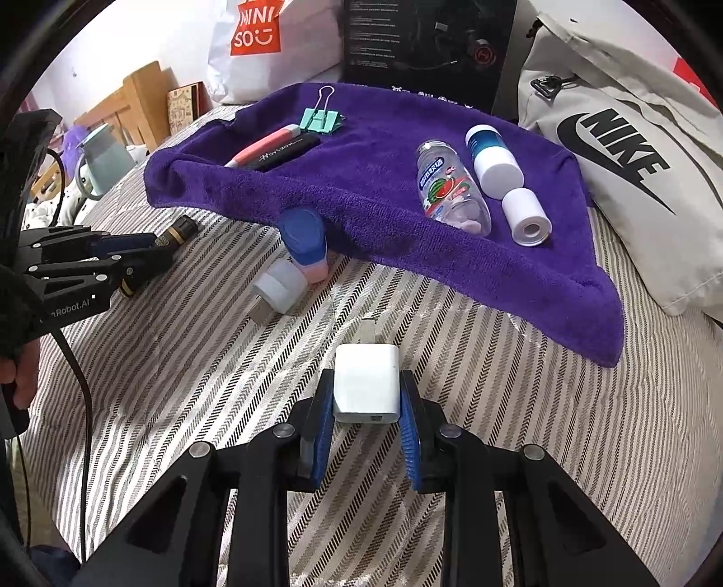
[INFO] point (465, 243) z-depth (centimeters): 13
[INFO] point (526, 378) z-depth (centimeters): 13
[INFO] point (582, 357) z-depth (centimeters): 13
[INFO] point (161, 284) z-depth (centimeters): 16
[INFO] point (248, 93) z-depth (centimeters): 30
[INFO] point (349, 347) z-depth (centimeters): 11
